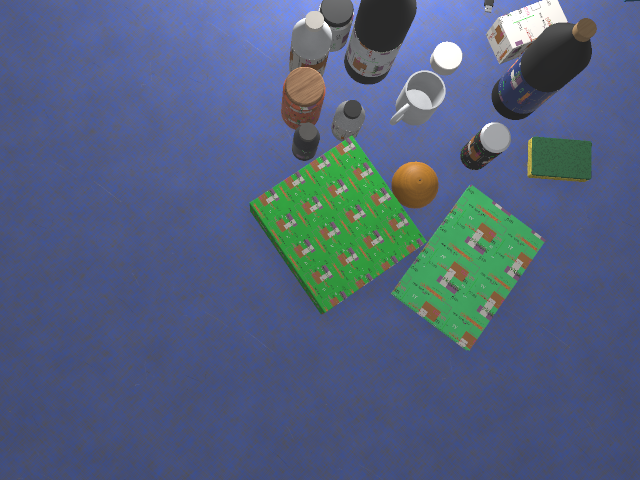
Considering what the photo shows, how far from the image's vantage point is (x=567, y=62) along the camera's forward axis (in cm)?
111.4

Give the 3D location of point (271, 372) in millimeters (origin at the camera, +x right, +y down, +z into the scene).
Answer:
(-85, 231, 1266)

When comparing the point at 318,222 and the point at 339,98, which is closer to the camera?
the point at 318,222

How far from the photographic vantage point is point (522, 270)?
1.31 metres

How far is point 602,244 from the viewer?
134.5 cm

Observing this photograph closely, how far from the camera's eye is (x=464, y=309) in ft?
4.24

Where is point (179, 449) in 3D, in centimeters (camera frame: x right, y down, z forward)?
(-24.0, 35.7, 123.7)

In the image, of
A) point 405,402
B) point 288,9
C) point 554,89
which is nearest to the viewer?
point 554,89

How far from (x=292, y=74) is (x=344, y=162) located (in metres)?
0.17

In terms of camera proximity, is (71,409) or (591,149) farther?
(591,149)

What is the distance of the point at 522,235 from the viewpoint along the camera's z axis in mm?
1319

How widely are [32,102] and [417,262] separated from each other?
2.447 feet

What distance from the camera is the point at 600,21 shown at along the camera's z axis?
140.6cm

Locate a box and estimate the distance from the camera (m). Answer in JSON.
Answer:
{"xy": [336, 224], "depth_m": 1.224}

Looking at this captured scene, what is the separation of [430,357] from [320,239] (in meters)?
0.30

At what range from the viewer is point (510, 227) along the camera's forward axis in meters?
1.32

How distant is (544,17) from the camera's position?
131.5cm

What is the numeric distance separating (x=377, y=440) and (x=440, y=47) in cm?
72.0
